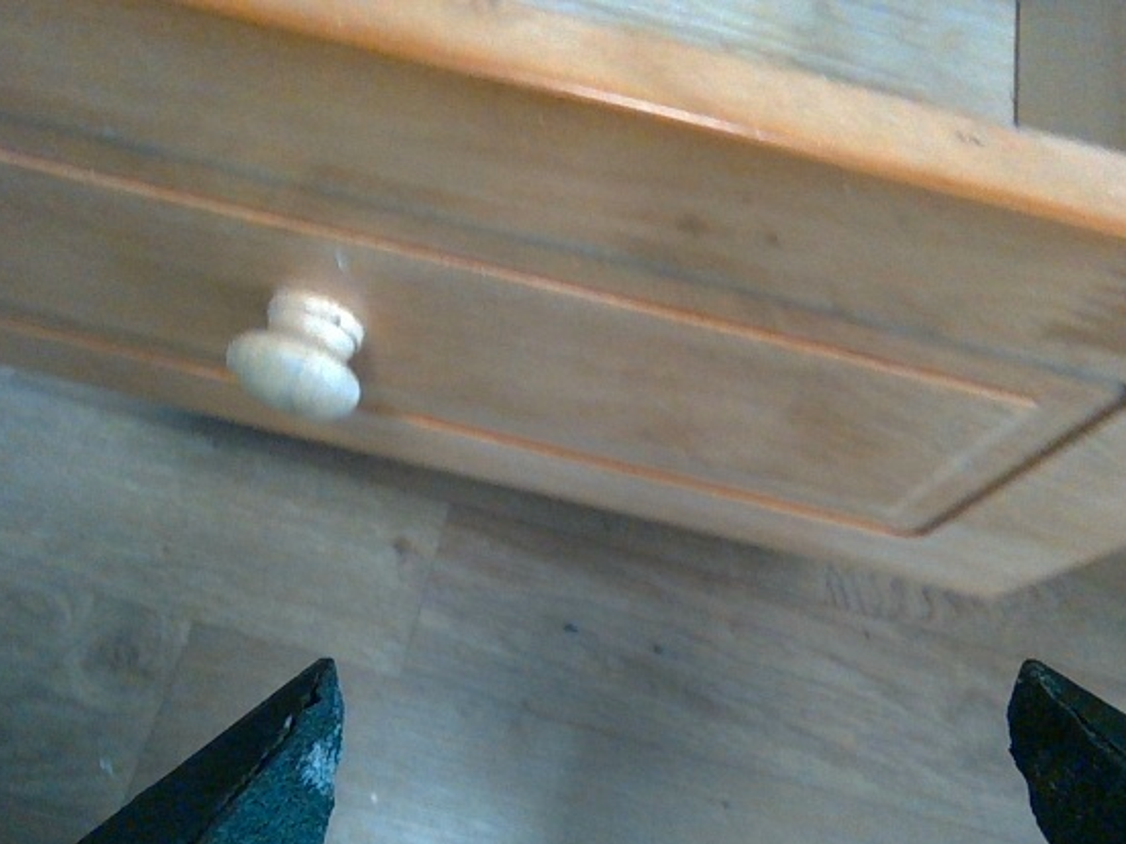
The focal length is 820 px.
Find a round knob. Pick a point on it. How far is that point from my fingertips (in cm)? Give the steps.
Where the fingertips would meet: at (661, 681), depth ≈ 10.0 cm
Round knob: at (290, 365), depth ≈ 15.6 cm
Forward = object depth - fingertip depth = 15.6 - 10.0 = 5.6 cm
Right of the fingertips ≈ -6.7 cm
Down from the fingertips ≈ -4.8 cm
Straight-line distance = √(forward² + right² + down²) = √(5.6² + (-6.7)² + (-4.8)²) = 10.0 cm
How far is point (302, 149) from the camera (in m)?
0.121
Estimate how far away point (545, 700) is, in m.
0.465
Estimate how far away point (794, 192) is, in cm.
10.8
